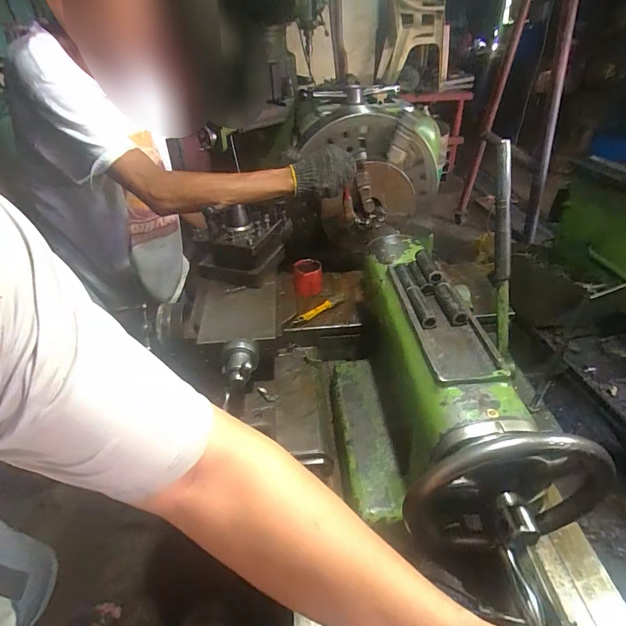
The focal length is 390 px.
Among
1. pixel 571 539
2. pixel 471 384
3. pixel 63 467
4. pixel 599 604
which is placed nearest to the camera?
pixel 63 467

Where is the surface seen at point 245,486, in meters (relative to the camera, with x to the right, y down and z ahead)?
(-0.049, 0.125, 0.280)

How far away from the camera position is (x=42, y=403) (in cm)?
21.8

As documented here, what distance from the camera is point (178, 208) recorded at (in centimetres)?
73.7

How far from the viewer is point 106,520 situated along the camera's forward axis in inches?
50.56

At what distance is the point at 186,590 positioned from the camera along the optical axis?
1.219 meters

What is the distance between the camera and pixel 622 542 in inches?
49.32

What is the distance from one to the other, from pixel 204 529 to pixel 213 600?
3.942ft

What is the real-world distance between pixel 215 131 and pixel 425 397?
2.590 m

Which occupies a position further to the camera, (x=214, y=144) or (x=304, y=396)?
(x=214, y=144)

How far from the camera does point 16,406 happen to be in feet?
0.713

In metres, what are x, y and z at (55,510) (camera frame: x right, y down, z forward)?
(-0.829, 0.638, 1.251)

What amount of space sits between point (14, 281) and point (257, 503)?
0.206 metres

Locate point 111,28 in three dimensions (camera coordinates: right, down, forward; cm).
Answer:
(-48.9, -69.1, 94.2)

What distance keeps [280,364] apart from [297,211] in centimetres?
43.1

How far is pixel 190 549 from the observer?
1293 mm

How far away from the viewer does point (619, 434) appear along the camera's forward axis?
1369mm

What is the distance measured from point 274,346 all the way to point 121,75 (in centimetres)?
98.9

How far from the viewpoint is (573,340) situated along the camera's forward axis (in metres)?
1.624

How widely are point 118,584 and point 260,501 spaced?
4.250 feet

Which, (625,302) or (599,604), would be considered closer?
(599,604)

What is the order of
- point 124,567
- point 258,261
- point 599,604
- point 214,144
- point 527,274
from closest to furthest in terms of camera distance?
point 599,604 < point 258,261 < point 124,567 < point 527,274 < point 214,144

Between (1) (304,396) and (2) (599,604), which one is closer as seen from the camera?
(2) (599,604)
